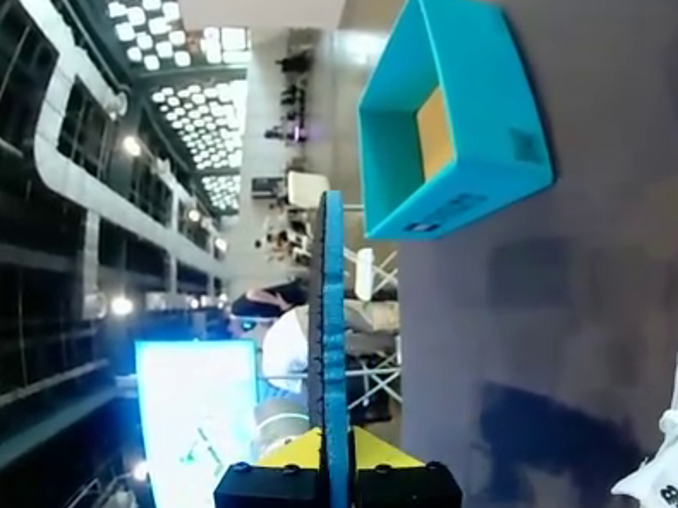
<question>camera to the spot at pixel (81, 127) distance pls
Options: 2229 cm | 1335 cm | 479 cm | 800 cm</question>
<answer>479 cm</answer>
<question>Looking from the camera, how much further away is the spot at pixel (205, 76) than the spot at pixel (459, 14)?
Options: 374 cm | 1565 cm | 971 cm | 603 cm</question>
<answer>603 cm</answer>
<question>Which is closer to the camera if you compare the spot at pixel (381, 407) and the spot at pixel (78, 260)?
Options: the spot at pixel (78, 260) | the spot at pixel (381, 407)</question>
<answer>the spot at pixel (381, 407)</answer>
